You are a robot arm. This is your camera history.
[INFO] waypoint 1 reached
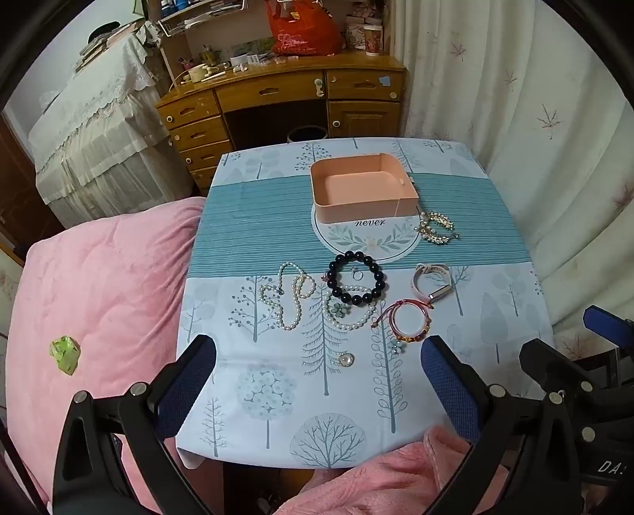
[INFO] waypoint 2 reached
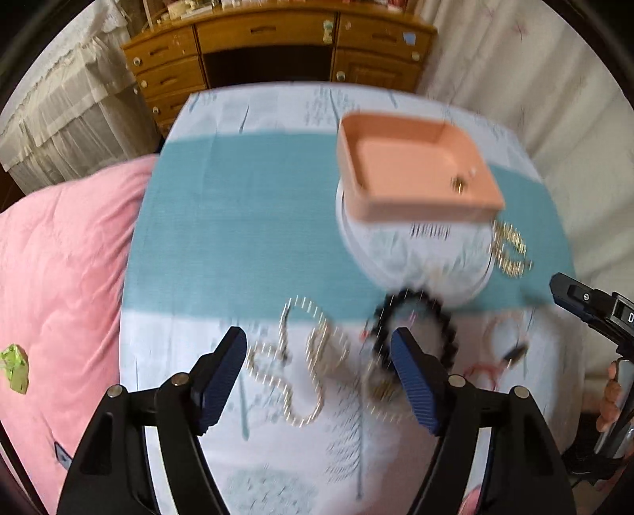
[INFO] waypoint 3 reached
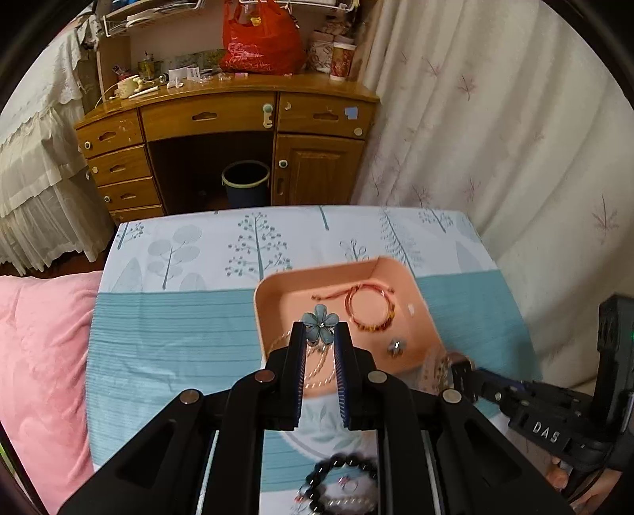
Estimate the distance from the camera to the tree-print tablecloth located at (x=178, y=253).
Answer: 29.4 cm
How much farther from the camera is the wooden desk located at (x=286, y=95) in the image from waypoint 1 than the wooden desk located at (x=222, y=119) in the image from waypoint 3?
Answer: 20.9 cm
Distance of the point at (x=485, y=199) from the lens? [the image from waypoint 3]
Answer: 41.9 cm
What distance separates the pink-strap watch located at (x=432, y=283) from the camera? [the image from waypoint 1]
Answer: 35.3 cm
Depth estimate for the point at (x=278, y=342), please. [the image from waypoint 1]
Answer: 33.5 cm
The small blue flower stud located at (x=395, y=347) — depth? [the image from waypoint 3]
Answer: 25.9 cm
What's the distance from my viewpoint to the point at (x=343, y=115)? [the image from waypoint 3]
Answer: 72.0 cm
